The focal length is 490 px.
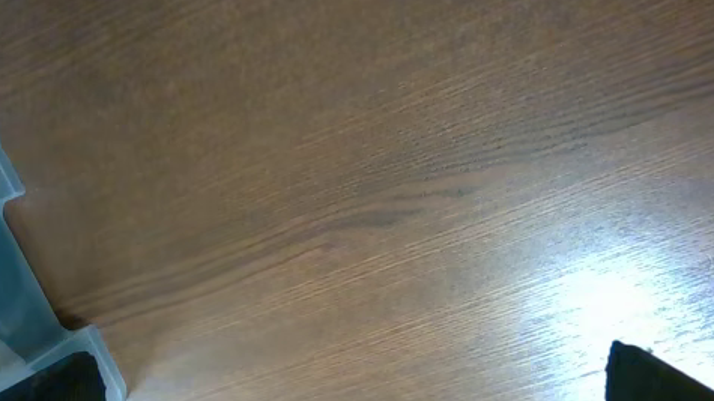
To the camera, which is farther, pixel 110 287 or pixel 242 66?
pixel 110 287

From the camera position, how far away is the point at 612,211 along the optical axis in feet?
1.044

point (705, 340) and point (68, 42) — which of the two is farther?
point (705, 340)

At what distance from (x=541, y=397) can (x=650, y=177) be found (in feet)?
0.537

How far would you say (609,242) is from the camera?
0.322m

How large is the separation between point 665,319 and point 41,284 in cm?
42.8

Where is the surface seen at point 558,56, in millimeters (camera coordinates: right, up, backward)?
(122, 88, -301)

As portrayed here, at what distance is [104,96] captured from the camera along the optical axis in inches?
12.14

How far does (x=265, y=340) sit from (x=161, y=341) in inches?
2.95

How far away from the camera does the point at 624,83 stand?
304 millimetres

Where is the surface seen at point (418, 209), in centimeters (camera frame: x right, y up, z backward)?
(4.0, -0.6, -32.0)

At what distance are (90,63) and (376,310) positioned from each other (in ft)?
0.812

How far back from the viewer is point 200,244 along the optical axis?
32.6cm

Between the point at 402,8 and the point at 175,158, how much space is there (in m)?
0.173

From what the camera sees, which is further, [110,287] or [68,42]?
[110,287]

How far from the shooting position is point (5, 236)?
1.046ft

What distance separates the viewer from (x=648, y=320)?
332 millimetres

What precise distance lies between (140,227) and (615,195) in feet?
1.024

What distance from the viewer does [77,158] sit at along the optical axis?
31.6 centimetres

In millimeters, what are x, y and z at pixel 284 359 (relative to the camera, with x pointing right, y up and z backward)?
(-51, -112, -341)

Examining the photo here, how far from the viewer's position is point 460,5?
29.7 centimetres
